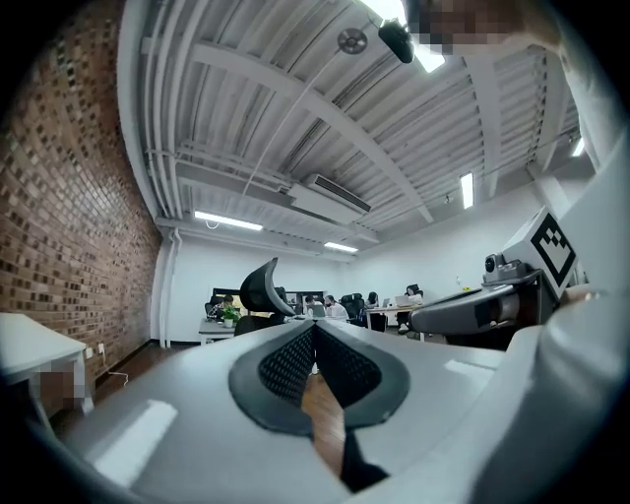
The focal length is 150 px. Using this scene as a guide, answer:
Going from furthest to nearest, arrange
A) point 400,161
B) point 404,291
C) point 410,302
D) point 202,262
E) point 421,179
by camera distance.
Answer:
point 404,291
point 202,262
point 410,302
point 421,179
point 400,161

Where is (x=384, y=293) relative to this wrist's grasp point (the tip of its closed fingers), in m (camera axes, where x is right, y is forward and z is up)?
(2.078, 3.996, -1.326)

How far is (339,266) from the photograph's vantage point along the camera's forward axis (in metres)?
5.710

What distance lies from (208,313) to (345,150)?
11.175 ft

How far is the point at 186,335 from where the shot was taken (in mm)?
2250

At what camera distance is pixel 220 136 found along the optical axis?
1429mm

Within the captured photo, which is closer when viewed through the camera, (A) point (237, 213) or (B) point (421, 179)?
(B) point (421, 179)

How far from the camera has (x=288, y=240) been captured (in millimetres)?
4119

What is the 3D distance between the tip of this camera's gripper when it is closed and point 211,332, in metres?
1.729

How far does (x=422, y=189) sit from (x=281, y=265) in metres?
4.016

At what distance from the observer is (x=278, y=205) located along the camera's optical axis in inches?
99.05

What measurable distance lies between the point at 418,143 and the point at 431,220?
93.57 inches

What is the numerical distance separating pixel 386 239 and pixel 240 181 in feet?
13.097

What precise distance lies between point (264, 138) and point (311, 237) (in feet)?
10.552

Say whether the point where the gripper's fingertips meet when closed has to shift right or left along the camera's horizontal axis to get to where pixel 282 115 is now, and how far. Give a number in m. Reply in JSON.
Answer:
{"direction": "left", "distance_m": 0.373}

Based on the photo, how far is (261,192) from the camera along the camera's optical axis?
236.7cm

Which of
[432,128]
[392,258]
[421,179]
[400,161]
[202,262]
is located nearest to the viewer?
[432,128]

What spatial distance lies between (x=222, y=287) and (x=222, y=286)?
0.075 ft

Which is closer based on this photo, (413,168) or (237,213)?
(413,168)

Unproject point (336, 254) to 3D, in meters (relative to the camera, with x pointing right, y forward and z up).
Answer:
(0.718, 4.885, -0.222)

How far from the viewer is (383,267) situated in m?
4.275

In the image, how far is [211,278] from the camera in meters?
2.980

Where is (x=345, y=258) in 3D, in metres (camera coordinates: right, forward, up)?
(1.035, 4.971, -0.361)

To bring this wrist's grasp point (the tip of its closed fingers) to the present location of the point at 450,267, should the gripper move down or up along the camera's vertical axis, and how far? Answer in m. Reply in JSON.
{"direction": "down", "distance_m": 0.433}

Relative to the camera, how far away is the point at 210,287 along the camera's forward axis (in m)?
2.903

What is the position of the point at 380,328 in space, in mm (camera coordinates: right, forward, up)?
(1413, 2814, -1729)

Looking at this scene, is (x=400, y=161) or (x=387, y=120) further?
(x=400, y=161)
